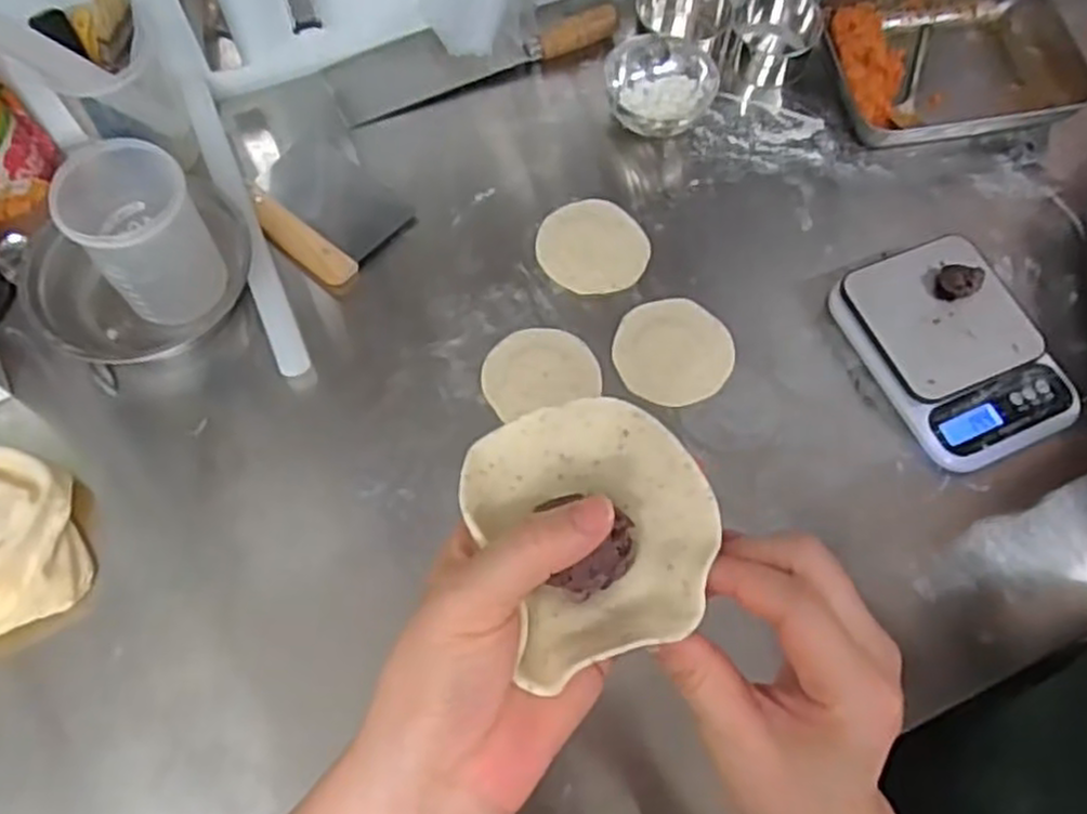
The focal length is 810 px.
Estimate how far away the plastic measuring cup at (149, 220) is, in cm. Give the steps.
Edges: (75, 149), (218, 303)
True size ≈ 17.7 cm
Size in pixels = √((218 - 75)² + (303 - 149)²) = 210 px
Depth = focal length · true size / size in pixels = 810 · 17.7 / 210 = 68.3 cm
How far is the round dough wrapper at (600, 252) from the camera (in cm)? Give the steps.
Edges: (535, 246), (651, 246)
True size ≈ 11.0 cm
Size in pixels = 651 - 535 = 116 px
Depth = focal length · true size / size in pixels = 810 · 11.0 / 116 = 76.8 cm
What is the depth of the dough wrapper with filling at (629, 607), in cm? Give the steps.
Edges: (555, 405), (631, 651)
True size ≈ 9.1 cm
Size in pixels = √((631 - 555)² + (651 - 405)²) = 257 px
Depth = focal length · true size / size in pixels = 810 · 9.1 / 257 = 28.7 cm
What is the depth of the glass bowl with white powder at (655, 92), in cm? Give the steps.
Edges: (605, 85), (719, 85)
True size ≈ 11.5 cm
Size in pixels = 719 - 605 = 114 px
Depth = focal length · true size / size in pixels = 810 · 11.5 / 114 = 81.7 cm
